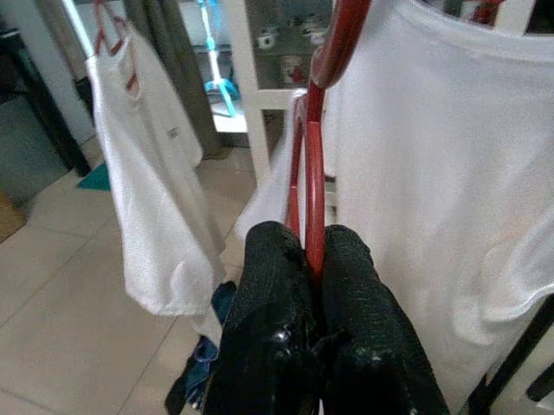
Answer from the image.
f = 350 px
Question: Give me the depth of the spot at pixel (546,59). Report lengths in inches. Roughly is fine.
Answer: 11 inches

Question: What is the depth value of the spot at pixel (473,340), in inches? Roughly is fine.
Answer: 20 inches

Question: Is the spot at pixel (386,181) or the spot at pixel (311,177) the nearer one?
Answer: the spot at pixel (311,177)

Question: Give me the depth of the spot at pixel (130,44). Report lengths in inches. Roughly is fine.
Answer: 20 inches

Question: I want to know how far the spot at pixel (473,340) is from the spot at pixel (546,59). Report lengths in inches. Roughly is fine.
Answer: 15 inches

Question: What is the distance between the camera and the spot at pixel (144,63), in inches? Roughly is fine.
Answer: 21 inches

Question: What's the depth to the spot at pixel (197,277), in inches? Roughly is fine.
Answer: 19 inches

